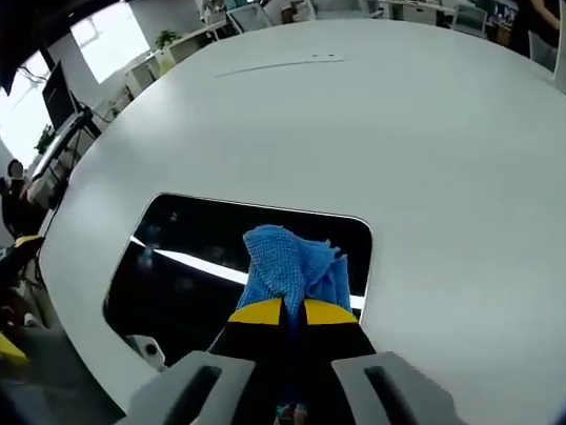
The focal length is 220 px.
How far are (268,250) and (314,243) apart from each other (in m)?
0.026

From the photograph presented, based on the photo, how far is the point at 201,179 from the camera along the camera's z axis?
228mm

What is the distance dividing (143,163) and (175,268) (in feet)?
0.714

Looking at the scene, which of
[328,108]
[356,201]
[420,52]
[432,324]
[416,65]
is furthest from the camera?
[420,52]

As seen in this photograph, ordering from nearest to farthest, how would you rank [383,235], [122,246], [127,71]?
1. [383,235]
2. [122,246]
3. [127,71]

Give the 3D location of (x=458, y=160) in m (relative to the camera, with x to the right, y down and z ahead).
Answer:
(0.172, -0.048, 0.162)

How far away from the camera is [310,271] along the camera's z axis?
11.5cm

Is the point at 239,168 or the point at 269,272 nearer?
the point at 269,272

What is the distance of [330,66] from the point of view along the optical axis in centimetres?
32.9

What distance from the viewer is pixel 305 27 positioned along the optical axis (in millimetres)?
618

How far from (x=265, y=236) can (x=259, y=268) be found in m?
0.019

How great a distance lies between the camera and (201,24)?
3.311 m

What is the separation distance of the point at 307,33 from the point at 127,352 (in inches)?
33.81

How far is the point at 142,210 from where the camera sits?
0.747 ft

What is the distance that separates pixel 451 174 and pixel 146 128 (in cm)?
51.1

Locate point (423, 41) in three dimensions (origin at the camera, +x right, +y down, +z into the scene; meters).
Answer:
(0.392, -0.462, 0.376)

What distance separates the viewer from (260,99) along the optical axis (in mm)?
304

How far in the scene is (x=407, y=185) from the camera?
16.3 centimetres

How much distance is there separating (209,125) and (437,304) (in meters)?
0.335

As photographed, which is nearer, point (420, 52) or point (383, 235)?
point (383, 235)

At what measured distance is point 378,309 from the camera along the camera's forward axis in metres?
0.120

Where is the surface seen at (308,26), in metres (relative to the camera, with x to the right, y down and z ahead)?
(0.103, -0.710, 0.624)
